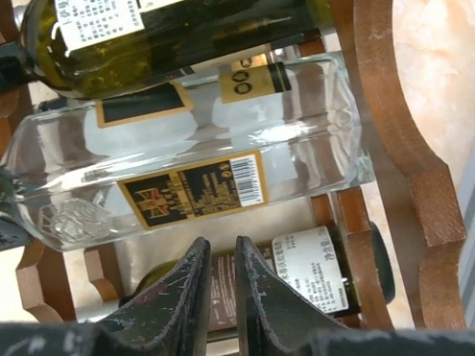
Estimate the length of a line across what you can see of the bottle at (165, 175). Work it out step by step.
Physical size ≈ 7.0 cm
Edges: (146, 90), (176, 223)
Size in pixels = √((176 − 146)² + (223 − 90)²) = 136 px
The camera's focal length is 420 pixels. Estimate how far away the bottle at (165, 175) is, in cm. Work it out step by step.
Depth = focal length × physical size ÷ size in pixels = 420 × 7.0 ÷ 136 = 21.6 cm
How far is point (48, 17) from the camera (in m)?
0.221
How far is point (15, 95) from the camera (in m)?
0.271
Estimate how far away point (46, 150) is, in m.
0.205
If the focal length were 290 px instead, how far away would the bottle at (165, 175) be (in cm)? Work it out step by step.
Depth = focal length × physical size ÷ size in pixels = 290 × 7.0 ÷ 136 = 14.9 cm
